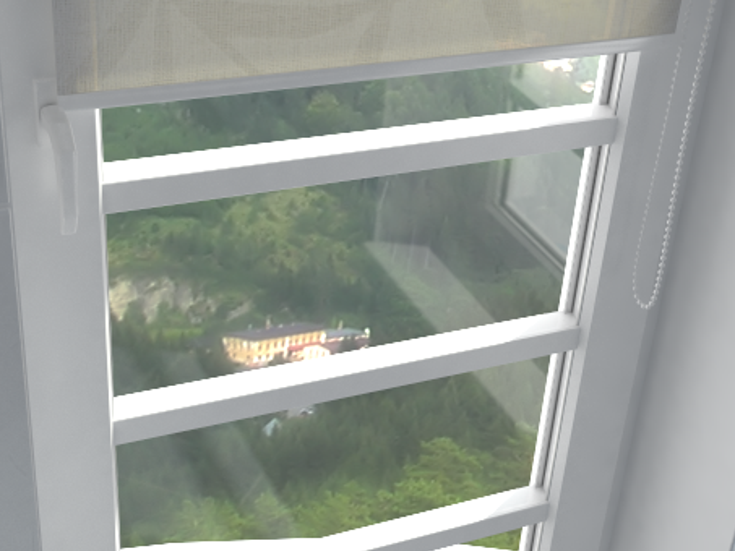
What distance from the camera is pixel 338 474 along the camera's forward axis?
156cm

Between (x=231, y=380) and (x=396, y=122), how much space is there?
0.30 m

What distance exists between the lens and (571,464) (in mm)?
1691

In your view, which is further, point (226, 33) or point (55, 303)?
point (55, 303)

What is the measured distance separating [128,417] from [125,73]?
14.4 inches

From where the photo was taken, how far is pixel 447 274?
148cm

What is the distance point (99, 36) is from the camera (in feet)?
3.83

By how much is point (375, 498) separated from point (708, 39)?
24.1 inches

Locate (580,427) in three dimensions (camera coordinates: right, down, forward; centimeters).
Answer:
(25, 18, 166)

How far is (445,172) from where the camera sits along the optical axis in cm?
142

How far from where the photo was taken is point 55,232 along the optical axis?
1.26 metres

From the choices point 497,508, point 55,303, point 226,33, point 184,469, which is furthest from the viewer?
point 497,508

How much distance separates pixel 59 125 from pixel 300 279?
32 centimetres

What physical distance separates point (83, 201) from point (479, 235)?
420 millimetres

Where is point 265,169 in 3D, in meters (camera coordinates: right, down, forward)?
(-0.09, -0.10, 1.32)

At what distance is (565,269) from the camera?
155 cm

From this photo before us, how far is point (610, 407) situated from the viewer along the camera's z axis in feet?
5.47

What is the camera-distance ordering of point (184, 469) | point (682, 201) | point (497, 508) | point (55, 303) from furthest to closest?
point (497, 508) > point (682, 201) > point (184, 469) > point (55, 303)

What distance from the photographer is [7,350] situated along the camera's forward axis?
42.2 inches

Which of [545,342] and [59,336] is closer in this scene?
[59,336]

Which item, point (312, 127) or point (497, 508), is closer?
point (312, 127)

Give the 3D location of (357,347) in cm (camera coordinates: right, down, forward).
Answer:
(-1, 7, 148)

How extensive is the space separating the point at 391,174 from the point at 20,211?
1.15 feet
